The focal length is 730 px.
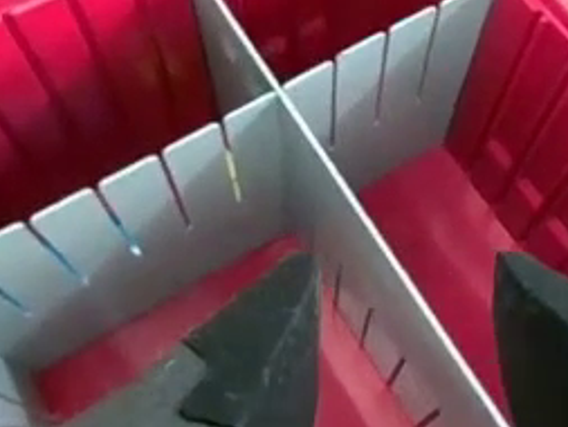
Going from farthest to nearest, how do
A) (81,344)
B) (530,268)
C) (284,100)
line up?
(81,344)
(284,100)
(530,268)

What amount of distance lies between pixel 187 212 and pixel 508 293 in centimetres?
29.9

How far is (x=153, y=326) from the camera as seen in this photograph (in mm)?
481

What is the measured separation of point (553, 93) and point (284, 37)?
18.6 cm

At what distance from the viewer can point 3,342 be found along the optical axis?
399 millimetres

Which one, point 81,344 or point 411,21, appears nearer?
point 411,21

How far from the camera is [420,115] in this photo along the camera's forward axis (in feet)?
1.448

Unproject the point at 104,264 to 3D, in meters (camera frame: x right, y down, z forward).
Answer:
(-0.092, 0.025, 0.390)

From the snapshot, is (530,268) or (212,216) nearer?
(530,268)

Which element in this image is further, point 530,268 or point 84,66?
point 84,66

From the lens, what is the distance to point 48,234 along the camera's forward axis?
0.330m

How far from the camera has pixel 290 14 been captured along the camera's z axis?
0.450 meters

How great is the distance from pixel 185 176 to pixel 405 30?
4.95 inches

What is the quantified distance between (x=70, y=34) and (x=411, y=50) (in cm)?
17.2

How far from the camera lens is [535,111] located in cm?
37.7

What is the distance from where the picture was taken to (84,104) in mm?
418

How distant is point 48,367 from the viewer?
0.467 meters

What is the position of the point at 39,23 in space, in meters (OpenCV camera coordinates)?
(-0.117, -0.092, 0.354)

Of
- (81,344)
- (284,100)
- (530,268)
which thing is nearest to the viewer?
(530,268)

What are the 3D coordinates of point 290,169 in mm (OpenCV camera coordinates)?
(4, -24, 383)

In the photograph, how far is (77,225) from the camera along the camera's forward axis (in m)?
0.338

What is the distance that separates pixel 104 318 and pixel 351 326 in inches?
5.93

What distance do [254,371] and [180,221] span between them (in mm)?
325
